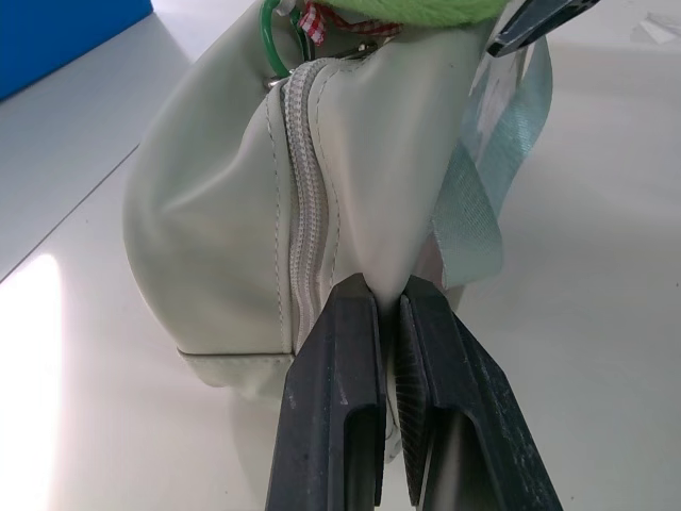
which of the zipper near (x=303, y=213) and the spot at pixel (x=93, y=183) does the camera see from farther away I'd go with the spot at pixel (x=93, y=183).
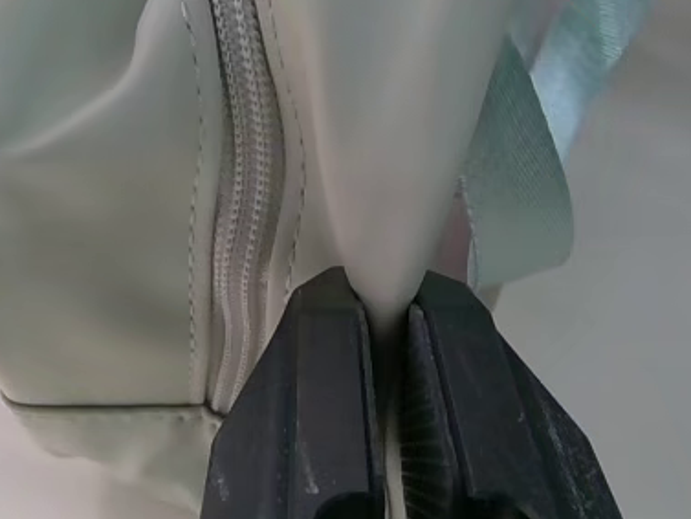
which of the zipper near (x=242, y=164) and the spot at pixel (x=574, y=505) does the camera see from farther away I'd go with the zipper near (x=242, y=164).
